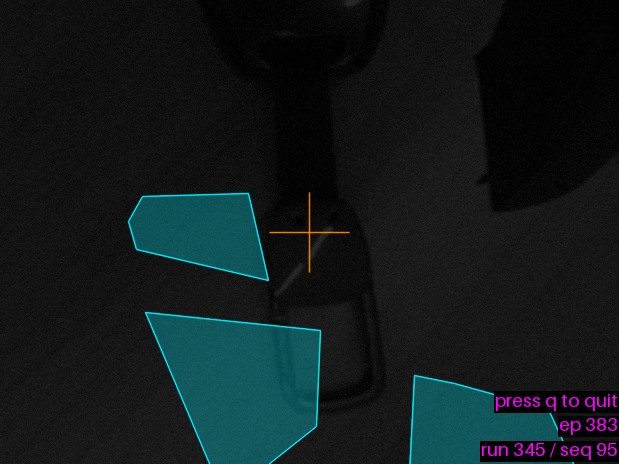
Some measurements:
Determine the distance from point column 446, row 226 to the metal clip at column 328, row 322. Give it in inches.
1.3 inches

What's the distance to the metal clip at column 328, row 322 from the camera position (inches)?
5.5 inches

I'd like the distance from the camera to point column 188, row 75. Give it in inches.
5.5 inches

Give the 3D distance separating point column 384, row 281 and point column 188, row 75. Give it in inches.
2.3 inches

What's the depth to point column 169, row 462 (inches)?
5.3 inches

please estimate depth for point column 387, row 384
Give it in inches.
5.5 inches

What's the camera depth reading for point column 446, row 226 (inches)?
5.7 inches

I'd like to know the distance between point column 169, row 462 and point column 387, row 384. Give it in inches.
1.8 inches

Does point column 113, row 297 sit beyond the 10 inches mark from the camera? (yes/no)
No

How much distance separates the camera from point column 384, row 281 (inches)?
5.6 inches

